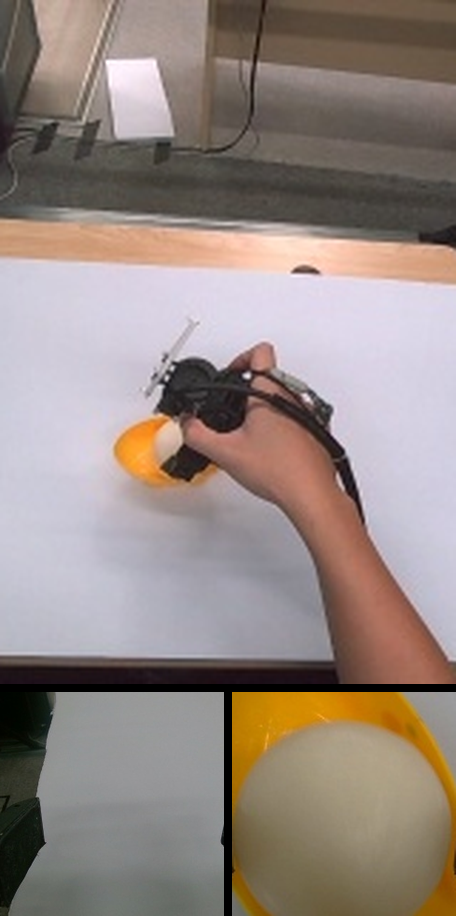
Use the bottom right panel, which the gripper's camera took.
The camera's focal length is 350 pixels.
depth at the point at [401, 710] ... 12 centimetres
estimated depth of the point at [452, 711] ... 16 centimetres
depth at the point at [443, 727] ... 16 centimetres
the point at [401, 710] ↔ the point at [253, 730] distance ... 5 centimetres
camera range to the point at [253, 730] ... 13 centimetres
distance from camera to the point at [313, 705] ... 13 centimetres
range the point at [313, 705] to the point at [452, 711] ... 7 centimetres
